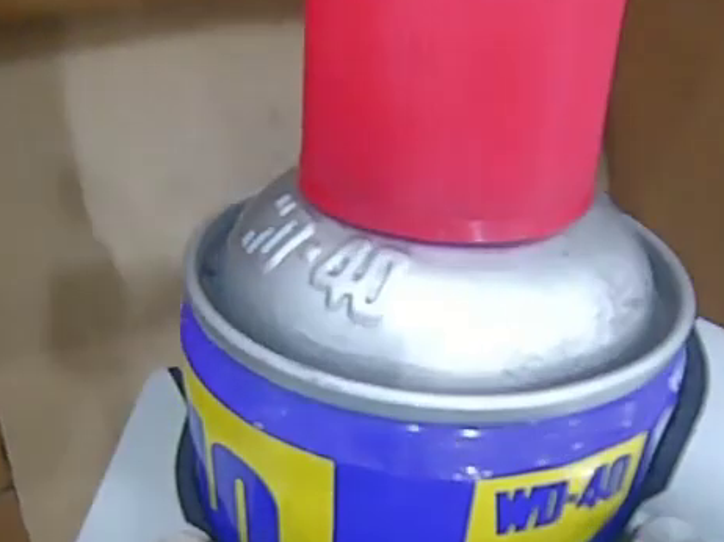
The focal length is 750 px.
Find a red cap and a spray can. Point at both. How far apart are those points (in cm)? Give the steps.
Red cap: at (463, 39), depth ≈ 6.9 cm
Spray can: at (436, 350), depth ≈ 7.6 cm
Offset across the image ≈ 2.9 cm
Depth offset = 7.6 − 6.9 = 0.7 cm
Total distance = √(offset across the image² + depth offset²) = √(2.9² + 0.7²) = 3.0 cm
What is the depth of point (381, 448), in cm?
7.7
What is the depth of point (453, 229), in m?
0.08
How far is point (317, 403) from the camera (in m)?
0.08
